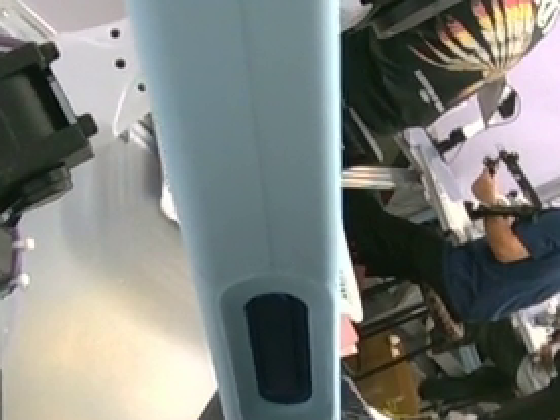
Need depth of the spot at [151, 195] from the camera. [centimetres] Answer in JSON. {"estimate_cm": 87.2}
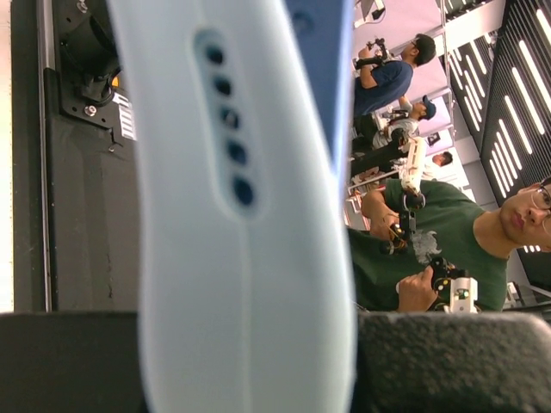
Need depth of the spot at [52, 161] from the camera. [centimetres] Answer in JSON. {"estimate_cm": 38.6}
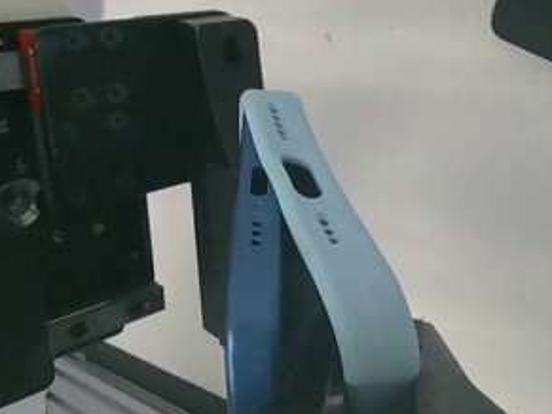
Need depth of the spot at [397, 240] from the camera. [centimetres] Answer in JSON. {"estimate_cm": 44.3}
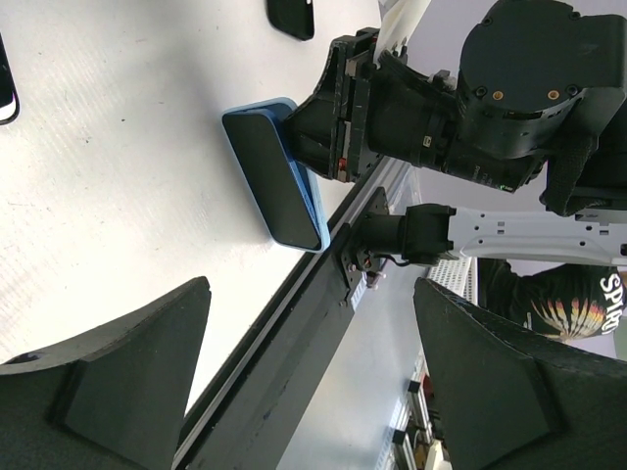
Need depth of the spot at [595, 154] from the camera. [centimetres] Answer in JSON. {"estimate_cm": 22.6}
